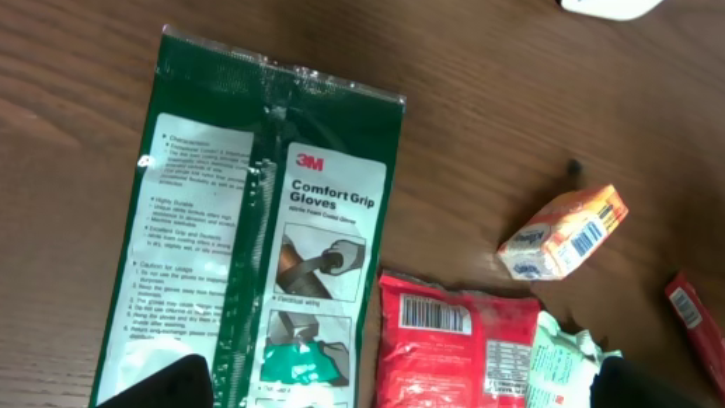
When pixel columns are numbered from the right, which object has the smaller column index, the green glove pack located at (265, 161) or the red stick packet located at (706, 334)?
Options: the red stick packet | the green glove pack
the red stick packet
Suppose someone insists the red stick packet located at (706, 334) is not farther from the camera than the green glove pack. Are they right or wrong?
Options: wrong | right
wrong
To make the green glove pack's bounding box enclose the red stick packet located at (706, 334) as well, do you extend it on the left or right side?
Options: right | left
right
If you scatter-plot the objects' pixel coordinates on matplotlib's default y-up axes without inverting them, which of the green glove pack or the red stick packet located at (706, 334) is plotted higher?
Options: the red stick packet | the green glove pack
the red stick packet
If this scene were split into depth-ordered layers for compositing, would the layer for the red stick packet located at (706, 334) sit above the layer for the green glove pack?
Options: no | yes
no
